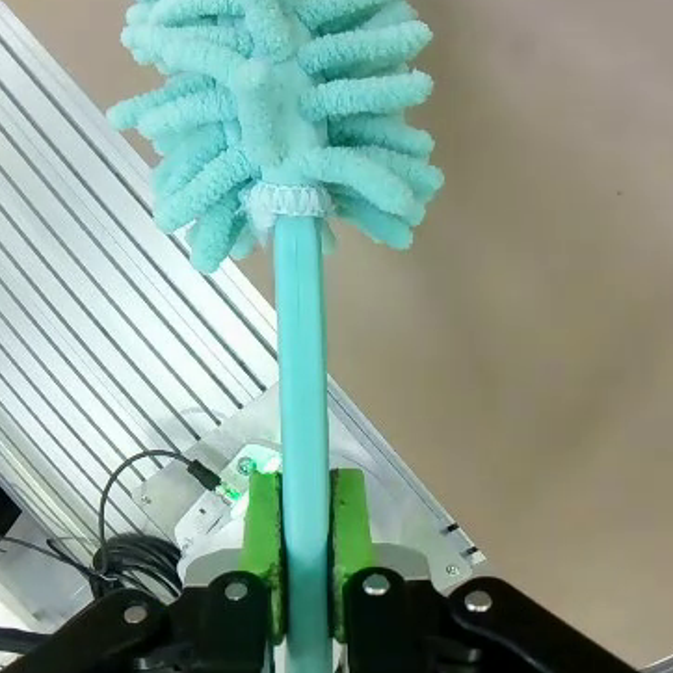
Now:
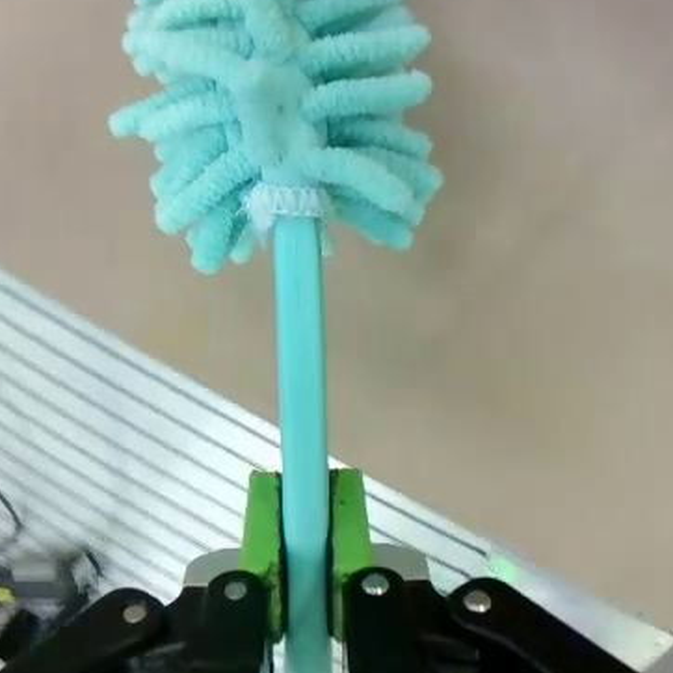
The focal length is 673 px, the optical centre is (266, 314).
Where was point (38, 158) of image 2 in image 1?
out of view
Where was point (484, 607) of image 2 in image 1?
on the gripper
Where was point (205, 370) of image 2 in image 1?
[34, 9]
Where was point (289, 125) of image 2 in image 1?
moved
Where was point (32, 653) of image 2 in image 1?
on the gripper
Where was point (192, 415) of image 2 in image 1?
[50, 122]
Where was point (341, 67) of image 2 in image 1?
moved
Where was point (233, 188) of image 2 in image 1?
moved
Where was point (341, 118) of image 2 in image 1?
moved
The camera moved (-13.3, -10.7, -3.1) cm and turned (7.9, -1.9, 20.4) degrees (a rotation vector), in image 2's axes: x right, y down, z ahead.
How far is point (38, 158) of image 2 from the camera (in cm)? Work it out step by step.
In image 1: out of view, so can't triangulate
Estimated depth ≈ 38.5 cm
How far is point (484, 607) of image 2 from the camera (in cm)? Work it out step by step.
In image 1: it moves with the camera, so can't triangulate
Estimated depth ≈ 9.7 cm
